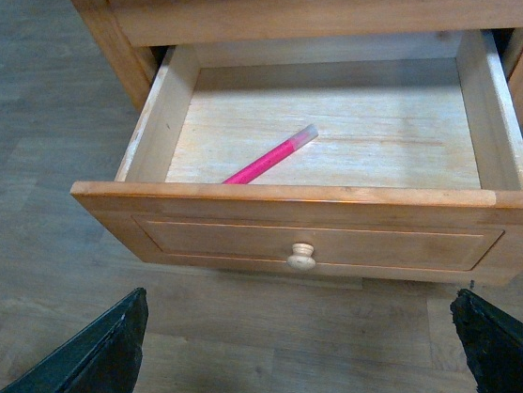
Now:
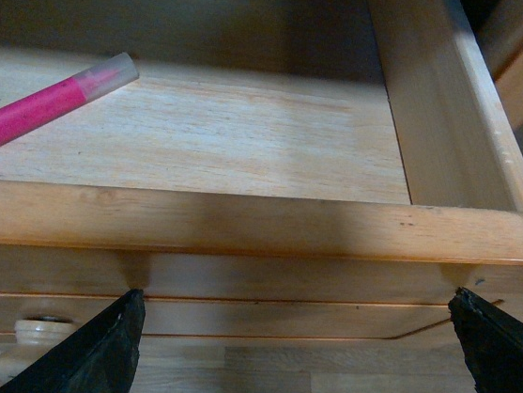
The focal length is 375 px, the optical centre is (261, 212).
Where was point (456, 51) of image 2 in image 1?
[489, 63]
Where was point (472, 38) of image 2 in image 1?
[498, 55]
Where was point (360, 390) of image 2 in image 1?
hidden
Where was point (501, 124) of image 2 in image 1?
[508, 94]
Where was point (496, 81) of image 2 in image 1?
[514, 74]
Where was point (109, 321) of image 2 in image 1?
on the gripper
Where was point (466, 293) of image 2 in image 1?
on the gripper
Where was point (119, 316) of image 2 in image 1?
on the gripper
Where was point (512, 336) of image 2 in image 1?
on the gripper
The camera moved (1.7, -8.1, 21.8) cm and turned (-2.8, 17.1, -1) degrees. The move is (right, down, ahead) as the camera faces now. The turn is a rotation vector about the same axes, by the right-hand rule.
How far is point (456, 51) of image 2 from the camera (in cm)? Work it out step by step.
In image 1: (489, 63)
Lens distortion: small
Without the rotation = (489, 63) rotated by (2.8, -17.1, 1) degrees = (361, 64)
Parallax in x = 361 - 456 = -95 px
Pixels from centre = 361 - 261 = 100 px
Depth = (focal length * move right - pixels from centre * move ahead) / parallax = (375 * 1.7 - 100 * 21.8) / (-95) = (637.5 - 2180) / (-95) = -1542.5 / (-95) = 16.2 cm
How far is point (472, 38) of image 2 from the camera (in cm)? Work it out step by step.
In image 1: (498, 55)
Lens distortion: small
Without the rotation = (498, 55) rotated by (2.8, -17.1, 1) degrees = (368, 57)
Parallax in x = 368 - 472 = -104 px
Pixels from centre = 368 - 261 = 107 px
Depth = (focal length * move right - pixels from centre * move ahead) / parallax = (375 * 1.7 - 107 * 21.8) / (-104) = (637.5 - 2332.6) / (-104) = -1695.1 / (-104) = 16.3 cm
